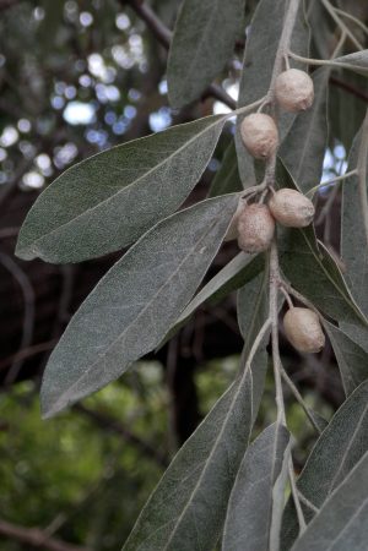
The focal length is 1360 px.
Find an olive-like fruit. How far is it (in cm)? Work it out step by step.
Position in the image: (255, 228)
Edges: (254, 251), (256, 203)
Span in the image = √((256 - 254)² + (251 - 203)²) = 48 px
Physical span ≈ 1.1 cm
Depth = focal length · physical span / span in the image = 1360 · 1.1 / 48 = 31.2 cm
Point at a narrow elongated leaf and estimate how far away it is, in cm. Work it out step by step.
Position in the image: (135, 303)
Edges: (44, 413), (231, 195)
Span in the image = √((231 - 44)² + (413 - 195)²) = 287 px
Physical span ≈ 6.7 cm
Depth = focal length · physical span / span in the image = 1360 · 6.7 / 287 = 31.7 cm
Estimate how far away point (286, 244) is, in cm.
32.9
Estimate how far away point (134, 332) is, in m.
0.315
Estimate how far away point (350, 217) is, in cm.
36.9
